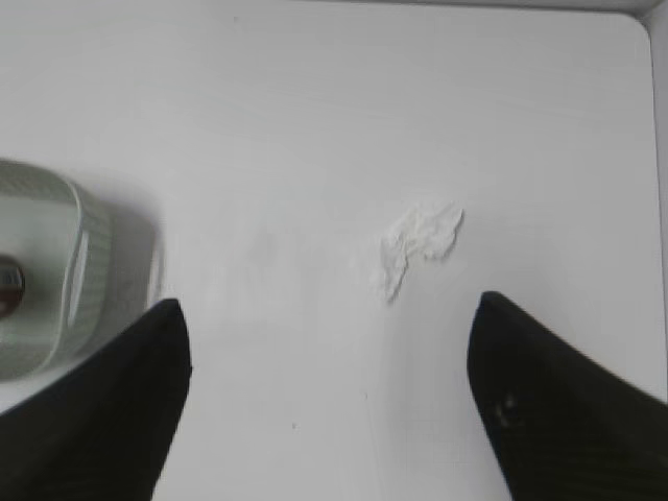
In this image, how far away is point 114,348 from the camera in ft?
0.308

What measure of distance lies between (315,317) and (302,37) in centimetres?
24.2

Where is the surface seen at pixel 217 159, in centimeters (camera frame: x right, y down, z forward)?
(-10.0, -6.1, 43.1)

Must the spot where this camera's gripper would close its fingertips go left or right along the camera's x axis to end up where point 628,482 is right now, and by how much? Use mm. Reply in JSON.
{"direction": "right", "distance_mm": 36}

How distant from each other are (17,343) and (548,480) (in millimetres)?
432

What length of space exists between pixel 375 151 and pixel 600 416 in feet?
1.234

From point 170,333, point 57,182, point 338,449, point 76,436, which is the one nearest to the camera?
point 76,436

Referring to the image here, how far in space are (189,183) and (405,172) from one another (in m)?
0.182

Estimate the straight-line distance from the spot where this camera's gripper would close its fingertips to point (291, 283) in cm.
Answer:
30.2

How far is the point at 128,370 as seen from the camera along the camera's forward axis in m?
0.089

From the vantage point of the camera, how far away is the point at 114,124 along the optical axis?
432 millimetres

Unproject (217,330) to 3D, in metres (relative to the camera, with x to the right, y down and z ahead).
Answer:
(-0.096, 0.080, 0.415)

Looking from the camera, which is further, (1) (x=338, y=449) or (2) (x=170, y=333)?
(1) (x=338, y=449)

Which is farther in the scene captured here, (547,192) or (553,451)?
(547,192)

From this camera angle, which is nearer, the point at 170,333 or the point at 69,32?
the point at 170,333

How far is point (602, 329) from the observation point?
423mm

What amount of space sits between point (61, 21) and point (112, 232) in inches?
7.59

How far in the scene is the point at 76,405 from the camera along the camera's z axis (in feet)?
0.252

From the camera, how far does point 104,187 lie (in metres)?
0.426

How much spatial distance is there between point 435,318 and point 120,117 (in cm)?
31.2

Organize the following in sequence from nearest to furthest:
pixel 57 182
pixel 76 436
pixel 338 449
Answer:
pixel 76 436, pixel 57 182, pixel 338 449

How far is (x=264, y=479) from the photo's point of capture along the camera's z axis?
15.89 inches

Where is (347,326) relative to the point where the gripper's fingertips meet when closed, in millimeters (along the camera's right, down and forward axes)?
(10, 52, 297)

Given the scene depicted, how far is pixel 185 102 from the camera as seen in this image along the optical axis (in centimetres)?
43.6

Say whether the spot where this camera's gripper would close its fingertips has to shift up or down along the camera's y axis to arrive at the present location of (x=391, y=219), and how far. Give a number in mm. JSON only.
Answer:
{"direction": "up", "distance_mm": 35}

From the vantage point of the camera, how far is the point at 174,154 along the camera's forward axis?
0.431 metres

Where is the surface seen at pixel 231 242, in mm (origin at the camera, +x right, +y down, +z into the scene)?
(-87, 9, 423)
